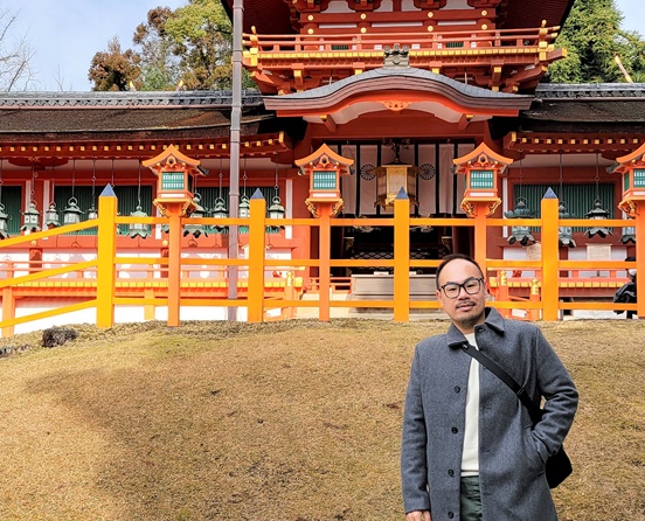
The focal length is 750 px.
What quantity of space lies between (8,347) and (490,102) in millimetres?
7870

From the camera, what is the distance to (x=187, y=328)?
8040mm

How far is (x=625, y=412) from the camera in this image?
216 inches

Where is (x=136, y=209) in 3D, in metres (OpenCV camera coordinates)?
(-3.44, -0.93, 14.43)

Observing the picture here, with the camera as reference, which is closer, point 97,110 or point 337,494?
point 337,494

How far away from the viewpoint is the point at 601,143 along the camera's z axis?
12.7 metres

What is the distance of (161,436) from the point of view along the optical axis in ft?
18.4

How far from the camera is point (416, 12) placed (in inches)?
581

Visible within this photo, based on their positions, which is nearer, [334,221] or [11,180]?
[334,221]

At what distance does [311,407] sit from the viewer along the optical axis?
5836mm

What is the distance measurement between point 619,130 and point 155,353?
8810 millimetres

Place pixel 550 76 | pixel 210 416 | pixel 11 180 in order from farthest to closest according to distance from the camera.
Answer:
pixel 550 76, pixel 11 180, pixel 210 416

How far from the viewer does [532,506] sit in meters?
2.28

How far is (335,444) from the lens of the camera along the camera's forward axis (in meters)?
5.35

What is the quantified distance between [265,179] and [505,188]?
4.44 m

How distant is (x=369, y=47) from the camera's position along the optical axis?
1430 cm

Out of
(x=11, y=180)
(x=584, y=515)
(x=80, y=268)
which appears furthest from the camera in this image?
(x=11, y=180)

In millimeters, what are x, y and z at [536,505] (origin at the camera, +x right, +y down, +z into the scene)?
(677, 773, 2290)

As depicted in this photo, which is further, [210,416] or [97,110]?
[97,110]

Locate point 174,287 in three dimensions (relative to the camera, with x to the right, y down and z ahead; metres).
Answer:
(-1.57, 0.30, 8.22)

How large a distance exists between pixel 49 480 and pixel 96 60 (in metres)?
30.8

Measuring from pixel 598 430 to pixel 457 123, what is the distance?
8586 millimetres

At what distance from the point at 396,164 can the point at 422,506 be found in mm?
11640
